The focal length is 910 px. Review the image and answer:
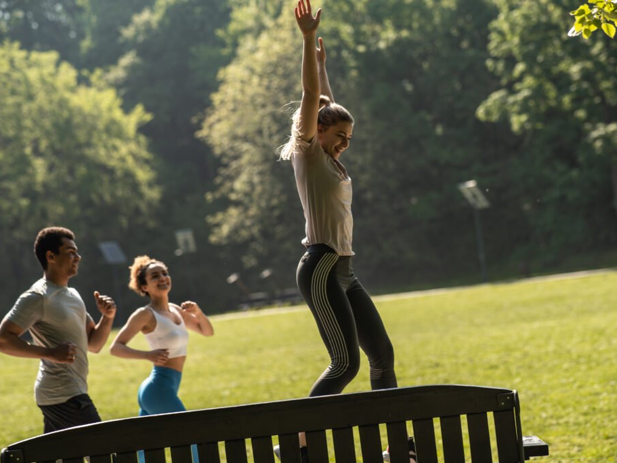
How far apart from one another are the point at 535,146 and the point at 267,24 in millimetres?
16831

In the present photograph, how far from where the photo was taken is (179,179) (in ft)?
171

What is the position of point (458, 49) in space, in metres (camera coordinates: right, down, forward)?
(7.71, -9.34, 46.53)

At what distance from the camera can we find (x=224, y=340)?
71.3 ft

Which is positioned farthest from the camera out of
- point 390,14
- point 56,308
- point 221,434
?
point 390,14

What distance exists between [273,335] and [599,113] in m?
23.5

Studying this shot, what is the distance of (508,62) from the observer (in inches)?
1690

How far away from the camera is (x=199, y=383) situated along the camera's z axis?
14.5 metres

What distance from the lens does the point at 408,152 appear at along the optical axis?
4452 centimetres

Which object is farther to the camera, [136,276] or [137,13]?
[137,13]

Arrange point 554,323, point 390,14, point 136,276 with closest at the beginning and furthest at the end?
point 136,276
point 554,323
point 390,14

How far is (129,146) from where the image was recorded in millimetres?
46925

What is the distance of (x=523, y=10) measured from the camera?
38423 mm

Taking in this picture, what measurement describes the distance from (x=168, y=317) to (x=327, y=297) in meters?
2.33

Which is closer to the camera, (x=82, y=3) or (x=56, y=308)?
(x=56, y=308)

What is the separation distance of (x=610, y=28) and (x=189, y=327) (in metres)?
3.56

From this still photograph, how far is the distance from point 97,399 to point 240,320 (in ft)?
48.2

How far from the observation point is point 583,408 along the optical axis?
30.9ft

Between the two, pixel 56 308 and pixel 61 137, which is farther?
pixel 61 137

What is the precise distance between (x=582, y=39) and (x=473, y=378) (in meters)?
28.6

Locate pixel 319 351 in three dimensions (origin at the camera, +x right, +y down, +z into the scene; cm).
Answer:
(21, 229, 1733)

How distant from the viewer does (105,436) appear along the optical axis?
3.09m

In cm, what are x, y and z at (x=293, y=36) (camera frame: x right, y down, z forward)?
(-73, -959, 4470)
